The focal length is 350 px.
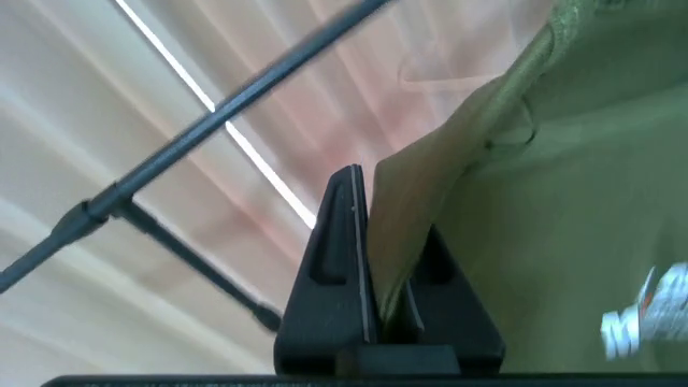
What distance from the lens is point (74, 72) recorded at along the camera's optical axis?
23.62 inches

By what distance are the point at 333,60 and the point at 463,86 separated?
294mm

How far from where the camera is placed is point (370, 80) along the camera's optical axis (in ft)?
2.258

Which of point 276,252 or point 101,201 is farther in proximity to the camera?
point 276,252

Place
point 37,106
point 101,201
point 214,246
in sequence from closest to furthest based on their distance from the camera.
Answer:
point 101,201
point 37,106
point 214,246

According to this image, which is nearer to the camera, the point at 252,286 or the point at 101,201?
the point at 101,201

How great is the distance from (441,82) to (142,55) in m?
0.572

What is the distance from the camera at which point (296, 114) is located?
70.1cm

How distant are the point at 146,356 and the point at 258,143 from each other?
2.491ft

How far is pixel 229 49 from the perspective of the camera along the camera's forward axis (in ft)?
2.044

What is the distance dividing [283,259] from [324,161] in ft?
0.990

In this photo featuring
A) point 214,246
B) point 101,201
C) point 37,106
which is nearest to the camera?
point 101,201

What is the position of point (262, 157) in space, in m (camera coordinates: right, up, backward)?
(-0.161, 0.076, -0.731)

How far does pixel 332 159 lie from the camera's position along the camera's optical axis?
765mm

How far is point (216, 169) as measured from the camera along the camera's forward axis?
29.05 inches

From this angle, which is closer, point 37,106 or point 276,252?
point 37,106

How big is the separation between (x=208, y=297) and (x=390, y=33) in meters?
0.782

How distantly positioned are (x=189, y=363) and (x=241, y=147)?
2.485 feet

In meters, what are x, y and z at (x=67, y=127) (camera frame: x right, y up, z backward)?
(-0.505, 0.123, -0.635)

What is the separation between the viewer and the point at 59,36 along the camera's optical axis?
0.567m

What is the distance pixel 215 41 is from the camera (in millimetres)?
612

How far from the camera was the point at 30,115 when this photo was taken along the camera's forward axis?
0.618m

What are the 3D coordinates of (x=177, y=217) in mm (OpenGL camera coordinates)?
(-358, -54, -767)
